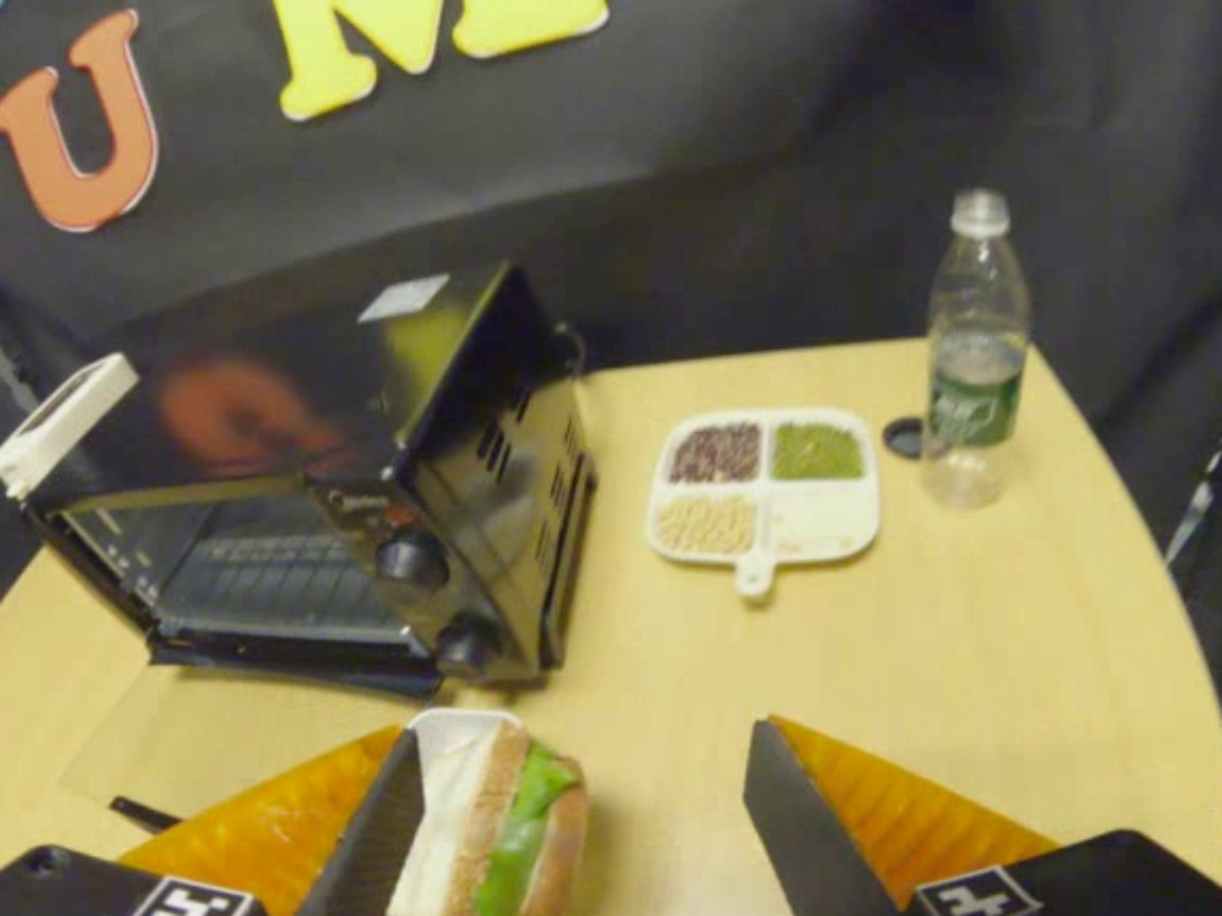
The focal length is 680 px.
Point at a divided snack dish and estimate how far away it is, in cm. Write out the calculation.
Pixel: (740, 515)
Endpoints: (649, 503), (878, 503)
Size in the image = 878 - 649 = 229 px
Actual size ≈ 16.1 cm
Distance from the camera = focal length * actual size / size in the image = 680 * 16.1 / 229 = 47.8 cm
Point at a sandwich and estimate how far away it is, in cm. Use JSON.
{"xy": [485, 883], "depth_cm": 20.6}
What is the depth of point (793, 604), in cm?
38.8
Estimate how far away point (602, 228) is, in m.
0.638
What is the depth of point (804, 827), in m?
0.103
